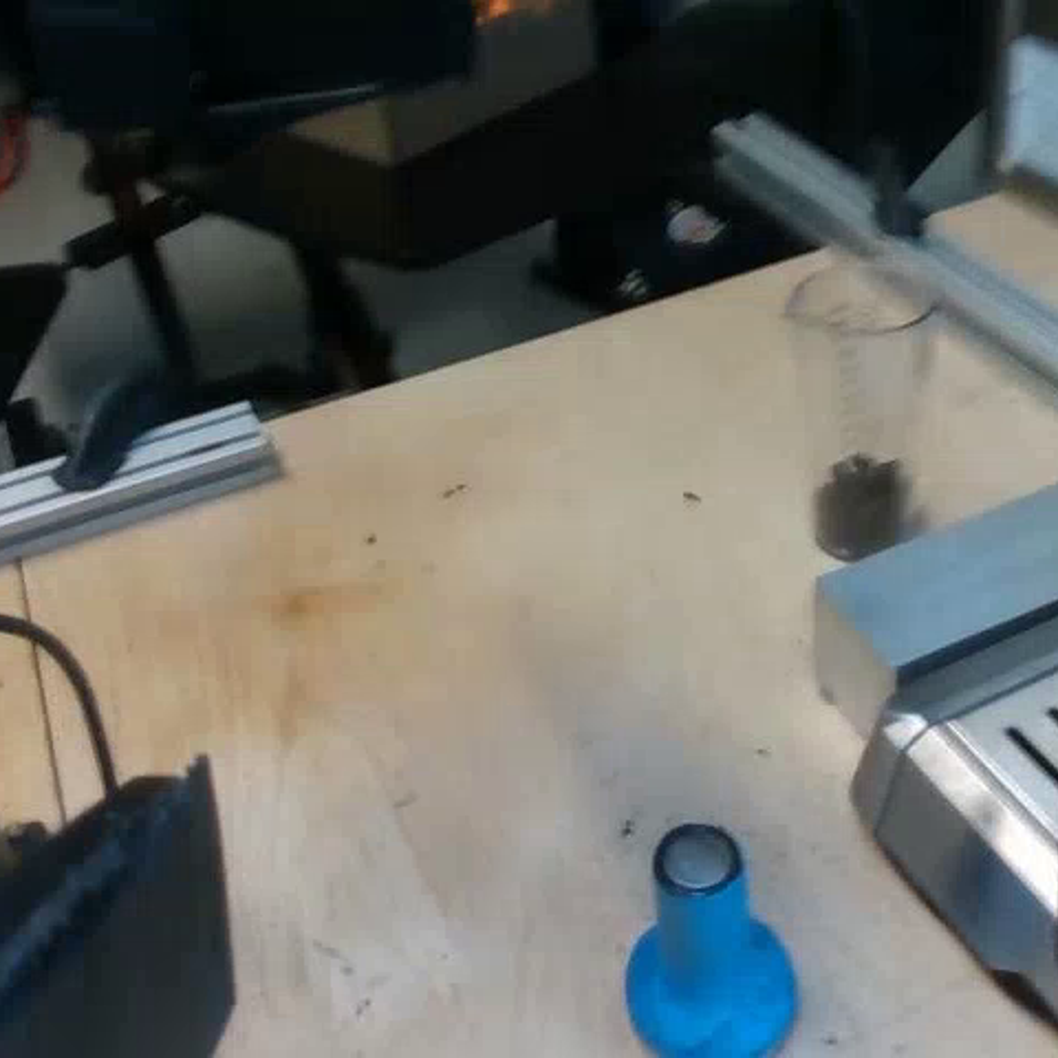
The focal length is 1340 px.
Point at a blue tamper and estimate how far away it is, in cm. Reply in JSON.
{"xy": [706, 959], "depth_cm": 36.6}
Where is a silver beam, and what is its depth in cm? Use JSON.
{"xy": [1010, 563], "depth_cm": 46.2}
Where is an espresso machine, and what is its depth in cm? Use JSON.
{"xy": [1010, 816], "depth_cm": 37.5}
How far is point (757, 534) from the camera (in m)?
0.565
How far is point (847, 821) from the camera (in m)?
0.447
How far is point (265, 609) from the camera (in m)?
0.554
